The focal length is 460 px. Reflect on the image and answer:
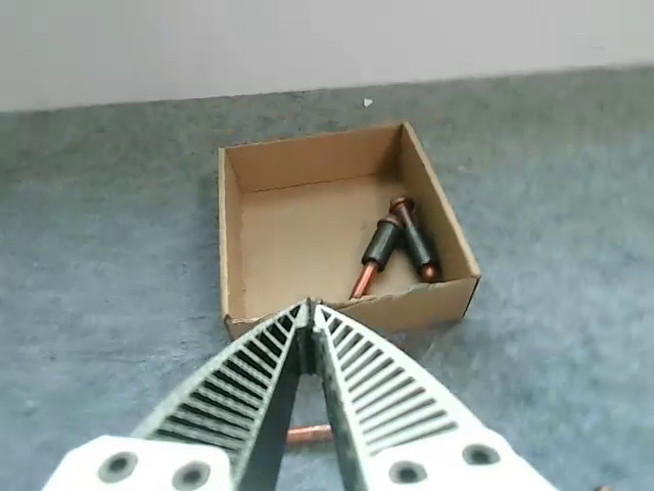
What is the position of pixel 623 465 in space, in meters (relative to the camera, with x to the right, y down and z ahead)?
(0.160, 0.119, 0.248)

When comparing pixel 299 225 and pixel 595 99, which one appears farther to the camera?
pixel 595 99

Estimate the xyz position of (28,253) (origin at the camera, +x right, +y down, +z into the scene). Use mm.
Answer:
(-232, 7, 358)

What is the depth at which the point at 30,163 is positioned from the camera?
1.403 feet

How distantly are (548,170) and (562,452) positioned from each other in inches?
9.15

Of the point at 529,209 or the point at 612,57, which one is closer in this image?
the point at 529,209

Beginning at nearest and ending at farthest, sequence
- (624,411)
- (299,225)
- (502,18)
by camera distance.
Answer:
(624,411)
(299,225)
(502,18)

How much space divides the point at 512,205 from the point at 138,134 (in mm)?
347

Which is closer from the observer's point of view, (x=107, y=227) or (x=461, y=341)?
(x=461, y=341)

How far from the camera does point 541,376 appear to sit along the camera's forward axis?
28.0cm

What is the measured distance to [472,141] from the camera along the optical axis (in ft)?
1.377

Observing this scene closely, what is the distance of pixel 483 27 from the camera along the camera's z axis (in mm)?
447

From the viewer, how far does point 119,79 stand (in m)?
0.466

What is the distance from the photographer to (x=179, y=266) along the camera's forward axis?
0.344 metres

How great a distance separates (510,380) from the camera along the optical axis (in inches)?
11.03

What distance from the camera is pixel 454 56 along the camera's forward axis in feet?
1.533

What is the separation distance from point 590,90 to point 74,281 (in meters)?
0.497

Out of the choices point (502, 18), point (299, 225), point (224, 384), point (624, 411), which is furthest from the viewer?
point (502, 18)

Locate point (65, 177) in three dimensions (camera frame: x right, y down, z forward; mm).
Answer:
(-234, -60, 413)

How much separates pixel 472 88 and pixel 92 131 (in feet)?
1.252

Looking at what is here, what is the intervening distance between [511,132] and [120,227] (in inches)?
13.83

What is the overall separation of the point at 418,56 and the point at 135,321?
1.182 ft

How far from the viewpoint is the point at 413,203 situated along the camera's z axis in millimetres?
353
